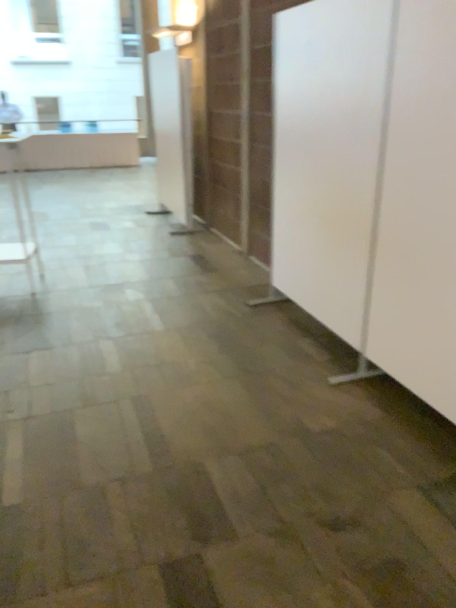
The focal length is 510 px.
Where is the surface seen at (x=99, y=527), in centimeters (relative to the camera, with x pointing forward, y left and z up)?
(188, 48, -83)

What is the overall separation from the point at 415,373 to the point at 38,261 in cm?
357

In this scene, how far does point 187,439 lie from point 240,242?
290 centimetres

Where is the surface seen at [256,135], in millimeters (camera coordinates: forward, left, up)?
(4418, -238, 1440)

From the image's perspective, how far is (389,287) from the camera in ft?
8.20

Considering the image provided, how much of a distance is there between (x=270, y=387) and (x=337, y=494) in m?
0.84

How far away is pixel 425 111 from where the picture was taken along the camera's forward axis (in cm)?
210

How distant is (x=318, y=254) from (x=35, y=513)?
2065 mm

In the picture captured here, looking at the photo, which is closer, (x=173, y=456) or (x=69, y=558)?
(x=69, y=558)

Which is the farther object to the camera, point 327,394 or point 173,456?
point 327,394

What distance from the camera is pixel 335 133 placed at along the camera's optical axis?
9.09 ft

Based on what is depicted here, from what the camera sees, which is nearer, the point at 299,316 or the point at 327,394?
the point at 327,394

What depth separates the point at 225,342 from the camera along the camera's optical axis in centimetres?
330

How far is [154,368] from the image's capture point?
300cm

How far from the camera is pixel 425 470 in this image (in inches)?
84.5

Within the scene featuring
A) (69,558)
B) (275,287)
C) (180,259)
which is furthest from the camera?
(180,259)

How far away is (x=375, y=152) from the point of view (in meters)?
2.46

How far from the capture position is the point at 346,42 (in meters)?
2.56

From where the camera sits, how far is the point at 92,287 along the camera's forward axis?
4.25 m

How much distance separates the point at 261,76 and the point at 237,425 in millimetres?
3031

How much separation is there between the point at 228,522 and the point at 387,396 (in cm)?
119

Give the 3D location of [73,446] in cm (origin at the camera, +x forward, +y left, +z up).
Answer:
(232, 70, -65)

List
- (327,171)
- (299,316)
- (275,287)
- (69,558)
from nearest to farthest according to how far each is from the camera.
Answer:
1. (69,558)
2. (327,171)
3. (299,316)
4. (275,287)
